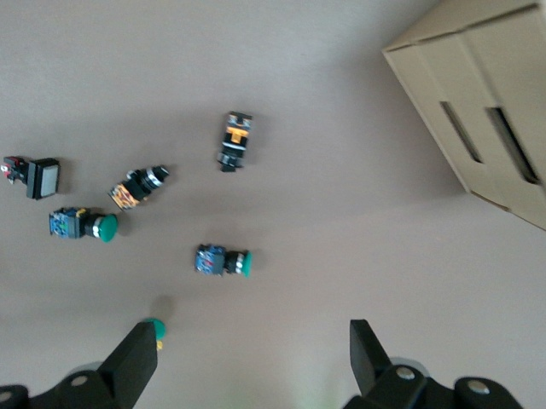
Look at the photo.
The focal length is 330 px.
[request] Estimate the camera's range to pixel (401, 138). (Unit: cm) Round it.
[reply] Depth: 45 centimeters.
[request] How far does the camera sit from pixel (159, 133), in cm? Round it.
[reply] 43 centimeters or so.
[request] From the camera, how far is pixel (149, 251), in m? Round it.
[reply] That's 0.49 meters.
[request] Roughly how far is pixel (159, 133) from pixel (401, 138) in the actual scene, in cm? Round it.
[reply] 32 centimeters or so.
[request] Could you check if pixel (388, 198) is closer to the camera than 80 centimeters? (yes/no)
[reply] yes
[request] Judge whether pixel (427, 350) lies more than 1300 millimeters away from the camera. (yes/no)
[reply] no
